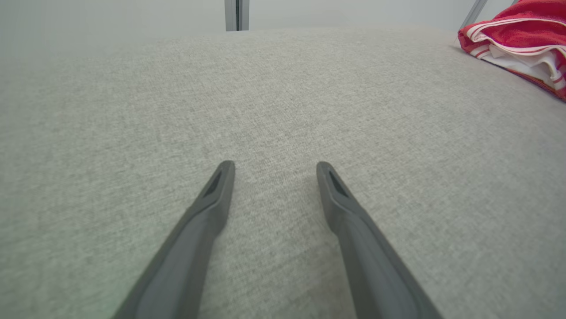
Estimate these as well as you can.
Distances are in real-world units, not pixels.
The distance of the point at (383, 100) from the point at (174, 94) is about 15.4 centimeters.
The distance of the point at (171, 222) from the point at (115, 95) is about 10.8 centimeters.
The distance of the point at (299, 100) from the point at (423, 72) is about 15.3 centimeters.
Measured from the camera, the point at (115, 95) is 14.1 centimeters away.
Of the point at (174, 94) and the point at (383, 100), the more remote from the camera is the point at (383, 100).
